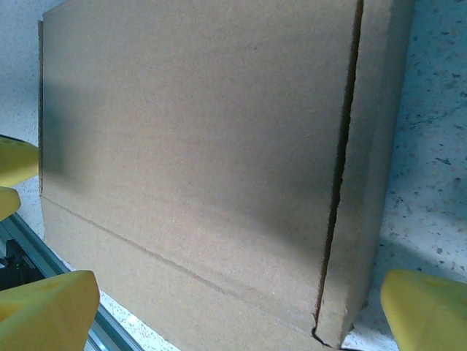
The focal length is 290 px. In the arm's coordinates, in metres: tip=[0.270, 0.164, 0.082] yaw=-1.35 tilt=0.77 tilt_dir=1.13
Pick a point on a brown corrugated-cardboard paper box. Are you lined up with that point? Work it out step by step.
Brown corrugated-cardboard paper box: at (216, 138)
Spot straight below the gripper: (271, 267)
Offset right in the image ≈ -0.027 m
Offset up in the image ≈ 0.051 m
Image right, in the arm's axes = (cos(yaw), sin(yaw)) = (cos(-1.35), sin(-1.35)) = (0.219, -0.976)
Image up, in the arm's axes = (-sin(yaw), cos(yaw)) = (0.976, 0.219)
Move = offset right × image right + offset up × image up = -0.027 × (0.219, -0.976) + 0.051 × (0.976, 0.219) = (0.044, 0.038) m
Target = tip + move = (0.270, 0.164) + (0.044, 0.038) = (0.314, 0.202) m
Distance to move = √(0.044² + 0.038²) = 0.058 m
Lined up (within 0.02 m)? 0.058 ≥ 0.02, so no
